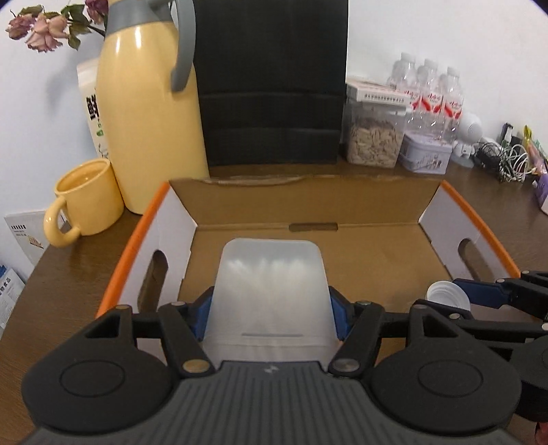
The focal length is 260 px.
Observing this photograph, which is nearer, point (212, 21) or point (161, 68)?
point (161, 68)

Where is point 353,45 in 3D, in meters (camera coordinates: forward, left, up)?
(0.395, -0.161, 0.365)

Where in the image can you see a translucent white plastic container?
(270, 290)

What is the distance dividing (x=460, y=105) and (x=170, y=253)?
62.3 cm

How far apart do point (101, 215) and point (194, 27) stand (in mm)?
263

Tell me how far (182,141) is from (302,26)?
252mm

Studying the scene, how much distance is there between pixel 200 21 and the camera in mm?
289

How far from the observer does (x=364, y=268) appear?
0.832ft

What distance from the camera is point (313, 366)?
0.197 feet

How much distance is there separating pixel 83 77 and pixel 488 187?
0.801 meters

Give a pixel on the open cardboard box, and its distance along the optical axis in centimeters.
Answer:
(359, 253), 27.0 centimeters

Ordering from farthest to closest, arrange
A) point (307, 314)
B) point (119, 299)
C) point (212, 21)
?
point (212, 21) > point (119, 299) > point (307, 314)

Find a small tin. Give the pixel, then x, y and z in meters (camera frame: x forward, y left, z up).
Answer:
[425,153], at (0.405, -0.287, 0.141)

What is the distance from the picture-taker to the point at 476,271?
0.645 ft

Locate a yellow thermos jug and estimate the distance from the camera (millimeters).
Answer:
[146,113], 246 millimeters

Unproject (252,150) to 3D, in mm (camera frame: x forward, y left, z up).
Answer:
(429, 34, 135)

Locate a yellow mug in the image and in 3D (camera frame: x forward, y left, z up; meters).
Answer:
(85, 199), at (0.266, 0.244, 0.038)

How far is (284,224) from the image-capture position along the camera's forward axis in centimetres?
30.0

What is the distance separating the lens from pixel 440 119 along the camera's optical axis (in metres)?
0.433

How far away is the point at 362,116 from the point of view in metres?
0.380

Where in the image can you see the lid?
(447, 296)

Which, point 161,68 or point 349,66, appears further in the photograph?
point 349,66

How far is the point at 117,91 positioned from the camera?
0.221m
